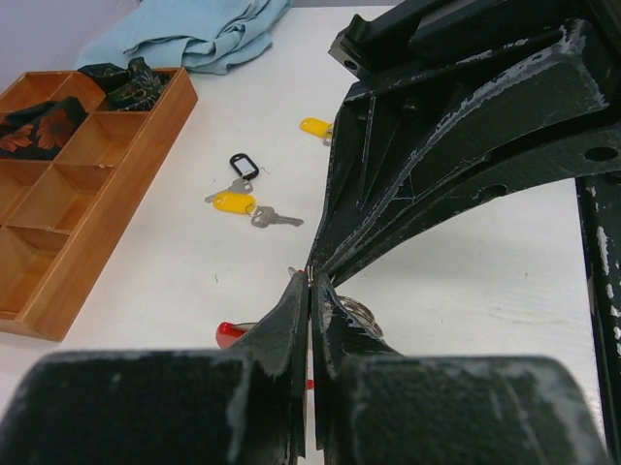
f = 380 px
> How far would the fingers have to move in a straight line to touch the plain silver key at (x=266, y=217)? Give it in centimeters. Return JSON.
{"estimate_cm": 23.7}
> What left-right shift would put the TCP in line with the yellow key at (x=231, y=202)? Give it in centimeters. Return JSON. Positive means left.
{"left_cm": 8.4}
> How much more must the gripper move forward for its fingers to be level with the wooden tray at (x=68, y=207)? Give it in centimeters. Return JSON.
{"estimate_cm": 21.2}
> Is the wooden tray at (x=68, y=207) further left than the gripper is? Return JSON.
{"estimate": true}
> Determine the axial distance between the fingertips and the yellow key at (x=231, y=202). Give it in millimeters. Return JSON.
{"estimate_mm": 195}
